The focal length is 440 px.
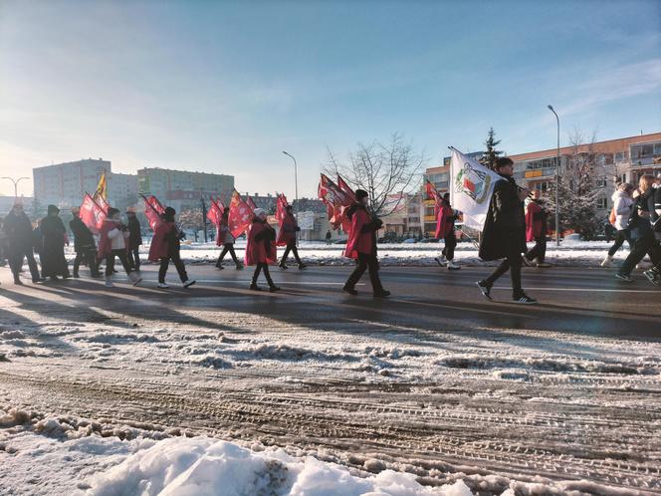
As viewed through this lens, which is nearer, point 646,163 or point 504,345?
point 504,345

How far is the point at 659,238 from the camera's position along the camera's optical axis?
7633 millimetres

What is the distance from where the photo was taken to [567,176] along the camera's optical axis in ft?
133

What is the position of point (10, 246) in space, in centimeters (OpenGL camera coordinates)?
(-760, 4, -1057)

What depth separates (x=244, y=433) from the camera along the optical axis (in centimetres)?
243

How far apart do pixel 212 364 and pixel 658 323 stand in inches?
181

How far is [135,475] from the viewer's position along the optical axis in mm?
1870

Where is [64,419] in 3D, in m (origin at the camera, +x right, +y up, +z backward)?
(-1.55, -1.00, -2.58)

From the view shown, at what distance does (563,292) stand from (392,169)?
28.5m

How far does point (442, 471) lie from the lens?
204 cm

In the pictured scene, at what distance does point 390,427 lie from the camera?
8.12 ft

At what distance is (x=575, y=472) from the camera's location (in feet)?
6.53

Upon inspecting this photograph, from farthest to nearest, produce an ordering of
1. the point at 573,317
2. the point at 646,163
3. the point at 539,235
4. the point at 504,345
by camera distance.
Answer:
the point at 646,163 > the point at 539,235 > the point at 573,317 > the point at 504,345

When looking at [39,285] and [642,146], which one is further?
[642,146]

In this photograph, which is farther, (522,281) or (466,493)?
(522,281)

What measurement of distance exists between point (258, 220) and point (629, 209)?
714cm

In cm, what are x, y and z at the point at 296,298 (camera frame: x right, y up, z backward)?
(-56, -81, -721)

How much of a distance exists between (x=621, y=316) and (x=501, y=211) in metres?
1.87

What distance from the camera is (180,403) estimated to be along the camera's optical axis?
2.84 meters

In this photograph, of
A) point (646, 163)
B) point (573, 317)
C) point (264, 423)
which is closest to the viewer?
point (264, 423)

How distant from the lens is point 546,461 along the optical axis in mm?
2090

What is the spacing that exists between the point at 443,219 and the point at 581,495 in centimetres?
1066

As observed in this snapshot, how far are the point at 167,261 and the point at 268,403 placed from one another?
22.2 ft
